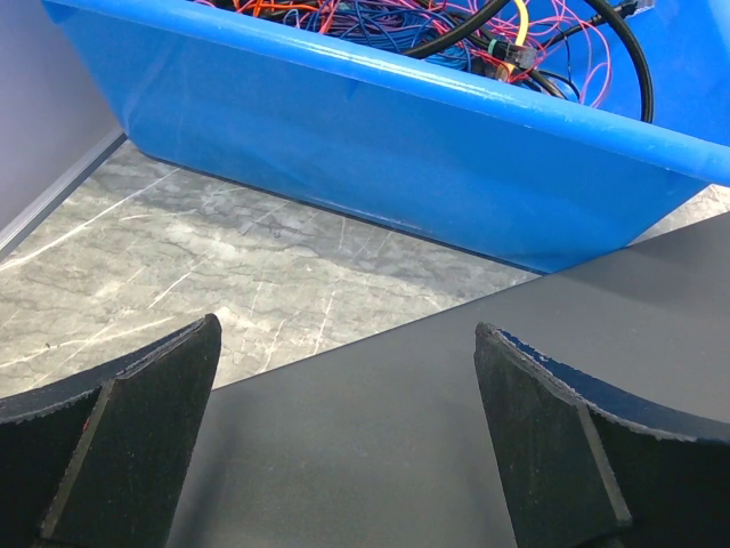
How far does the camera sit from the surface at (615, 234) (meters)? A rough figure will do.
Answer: About 0.24 meters.
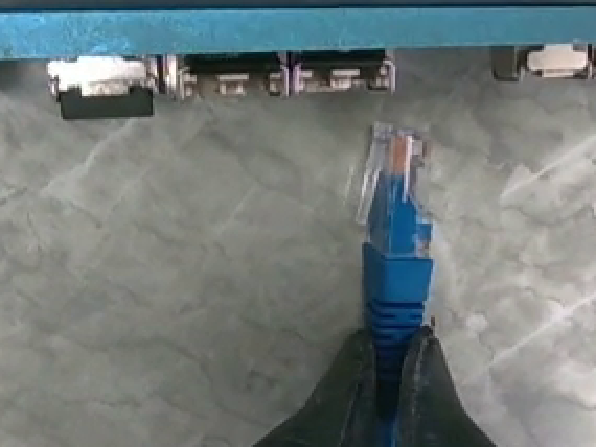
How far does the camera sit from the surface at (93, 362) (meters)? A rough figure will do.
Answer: About 0.14 meters.
